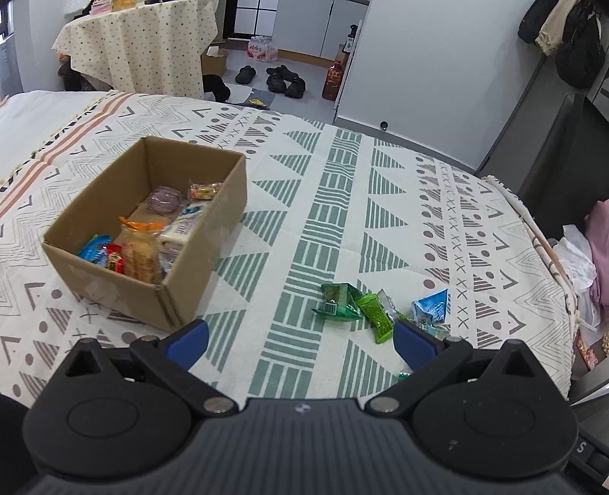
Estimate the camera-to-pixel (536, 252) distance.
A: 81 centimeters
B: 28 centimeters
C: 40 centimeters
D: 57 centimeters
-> C: 40 centimeters
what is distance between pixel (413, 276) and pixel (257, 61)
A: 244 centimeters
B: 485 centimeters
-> A: 244 centimeters
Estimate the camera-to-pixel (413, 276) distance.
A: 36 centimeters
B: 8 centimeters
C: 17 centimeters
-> A: 36 centimeters
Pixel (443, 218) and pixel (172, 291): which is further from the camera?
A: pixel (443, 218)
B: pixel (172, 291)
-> A: pixel (443, 218)
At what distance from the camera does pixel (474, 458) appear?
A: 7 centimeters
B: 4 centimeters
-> B: 4 centimeters
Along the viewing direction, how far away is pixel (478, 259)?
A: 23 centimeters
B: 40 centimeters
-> B: 40 centimeters
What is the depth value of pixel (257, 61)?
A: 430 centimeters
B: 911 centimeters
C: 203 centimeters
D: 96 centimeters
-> C: 203 centimeters
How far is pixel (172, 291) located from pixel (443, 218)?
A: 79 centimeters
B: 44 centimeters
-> B: 44 centimeters
